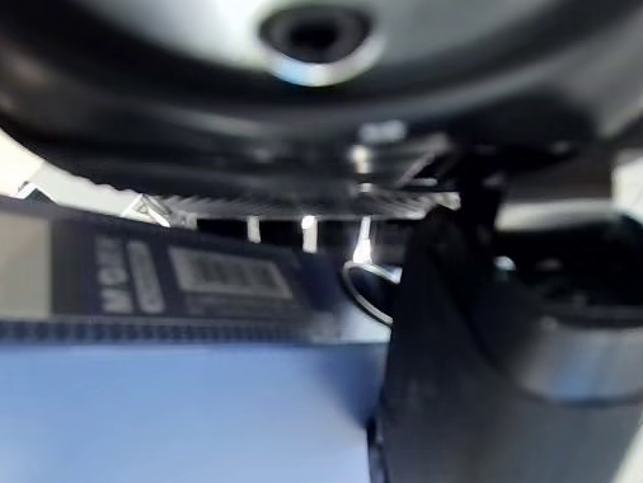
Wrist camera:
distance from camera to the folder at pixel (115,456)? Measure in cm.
approximately 5.8cm
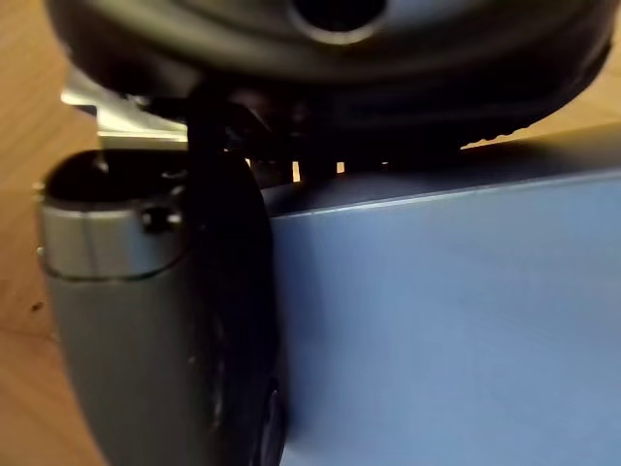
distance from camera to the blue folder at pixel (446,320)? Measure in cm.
approximately 6.4cm
